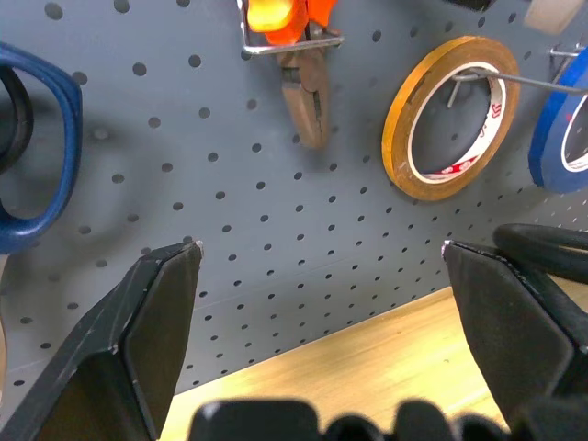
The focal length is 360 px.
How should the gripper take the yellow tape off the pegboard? Grip the rim, slide it off the hook's end.
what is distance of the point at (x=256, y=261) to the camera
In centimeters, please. That's 25.0 cm.
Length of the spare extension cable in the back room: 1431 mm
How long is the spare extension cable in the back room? The spare extension cable is 1431 mm long.
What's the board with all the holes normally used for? Hanging tools and supplies on hooks.
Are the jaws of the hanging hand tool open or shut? The jaws look shut.
